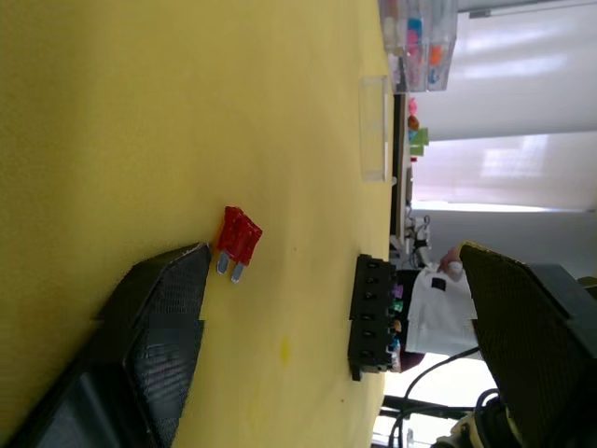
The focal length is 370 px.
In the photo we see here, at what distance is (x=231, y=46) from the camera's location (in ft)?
0.36

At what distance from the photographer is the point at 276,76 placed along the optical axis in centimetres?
14.4

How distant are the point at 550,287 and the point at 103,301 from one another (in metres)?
0.08

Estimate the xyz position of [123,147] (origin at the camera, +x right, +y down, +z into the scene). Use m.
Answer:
(-0.035, -0.015, 0.073)

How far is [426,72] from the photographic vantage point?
0.68 meters

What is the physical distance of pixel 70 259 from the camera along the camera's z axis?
63 mm

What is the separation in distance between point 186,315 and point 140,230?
0.068ft

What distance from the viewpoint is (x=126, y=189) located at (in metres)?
0.07

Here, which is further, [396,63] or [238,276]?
[396,63]

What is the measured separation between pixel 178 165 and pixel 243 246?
3.5 centimetres

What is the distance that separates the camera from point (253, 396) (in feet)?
0.43

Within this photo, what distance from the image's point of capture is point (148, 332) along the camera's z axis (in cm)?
6.1

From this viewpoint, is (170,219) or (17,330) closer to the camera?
(17,330)

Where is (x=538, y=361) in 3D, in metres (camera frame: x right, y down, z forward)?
(0.045, 0.026, 0.067)

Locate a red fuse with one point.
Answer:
[238, 238]

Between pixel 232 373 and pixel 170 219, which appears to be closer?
pixel 170 219

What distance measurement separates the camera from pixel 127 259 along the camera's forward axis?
2.89 inches

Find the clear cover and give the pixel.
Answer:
[374,127]

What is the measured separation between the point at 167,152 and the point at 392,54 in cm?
60.5
